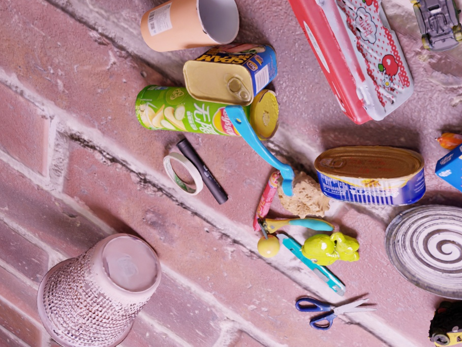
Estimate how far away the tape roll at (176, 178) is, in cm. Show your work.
Opposite edges: (166, 155), (199, 192)
Real size across the view: about 8.7 cm
Apparent size = sqrt((199 - 166)^2 + (192 - 155)^2) = 50 px
Focal length: about 470 px
Depth = focal length * real size / apparent size = 470 * 8.7 / 50 = 81.8 cm
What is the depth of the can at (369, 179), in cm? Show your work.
Opposite edges: (316, 172), (424, 176)
Real size across the view: about 14.6 cm
Apparent size = sqrt((424 - 316)^2 + (176 - 172)^2) = 108 px
Depth = focal length * real size / apparent size = 470 * 14.6 / 108 = 63.5 cm
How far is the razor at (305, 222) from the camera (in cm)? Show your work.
Opposite edges: (259, 226), (332, 225)
Real size across the view: about 12.1 cm
Apparent size = sqrt((332 - 259)^2 + (226 - 225)^2) = 73 px
Depth = focal length * real size / apparent size = 470 * 12.1 / 73 = 77.9 cm
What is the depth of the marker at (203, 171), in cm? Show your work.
Opposite edges: (180, 140), (225, 202)
Real size across the view: about 13.2 cm
Apparent size = sqrt((225 - 180)^2 + (202 - 140)^2) = 77 px
Depth = focal length * real size / apparent size = 470 * 13.2 / 77 = 80.6 cm
